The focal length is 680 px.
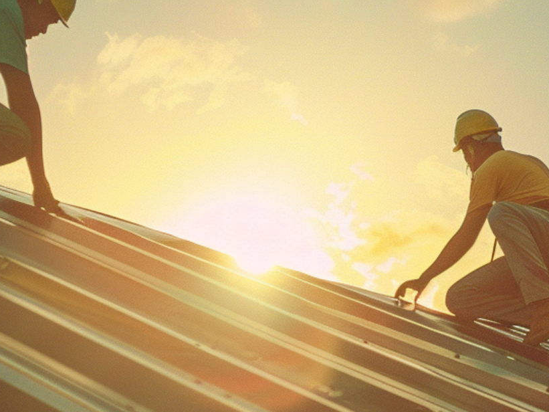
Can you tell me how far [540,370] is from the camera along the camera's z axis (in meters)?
3.42

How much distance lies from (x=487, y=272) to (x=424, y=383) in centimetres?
238

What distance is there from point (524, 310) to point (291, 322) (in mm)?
2397

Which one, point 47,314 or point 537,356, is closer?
point 47,314

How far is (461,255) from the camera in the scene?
448 cm

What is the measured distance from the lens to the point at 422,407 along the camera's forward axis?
210 centimetres

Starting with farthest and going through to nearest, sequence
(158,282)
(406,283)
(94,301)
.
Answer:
(406,283)
(158,282)
(94,301)

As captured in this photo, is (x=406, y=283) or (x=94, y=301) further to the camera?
(x=406, y=283)

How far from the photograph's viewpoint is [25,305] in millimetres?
2053

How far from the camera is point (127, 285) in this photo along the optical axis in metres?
2.72

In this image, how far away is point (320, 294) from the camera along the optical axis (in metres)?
4.41

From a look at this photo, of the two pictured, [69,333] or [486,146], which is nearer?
[69,333]

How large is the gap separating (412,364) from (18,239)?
1.74m

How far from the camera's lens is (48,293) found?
2.32 m

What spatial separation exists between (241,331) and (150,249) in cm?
161

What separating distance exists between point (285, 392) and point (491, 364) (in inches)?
64.6

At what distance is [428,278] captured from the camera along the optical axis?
4.70 meters

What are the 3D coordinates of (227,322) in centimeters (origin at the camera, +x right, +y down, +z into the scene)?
(-18, 44, 260)

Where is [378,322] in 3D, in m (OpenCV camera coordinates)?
(0.57, 0.63, 3.75)

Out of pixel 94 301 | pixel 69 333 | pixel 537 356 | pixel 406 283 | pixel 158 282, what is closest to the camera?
pixel 69 333

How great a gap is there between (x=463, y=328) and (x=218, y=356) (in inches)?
101

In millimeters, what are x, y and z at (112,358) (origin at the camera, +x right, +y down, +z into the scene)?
(-428, 403, 1803)

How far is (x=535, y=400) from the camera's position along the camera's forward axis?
2.67 m
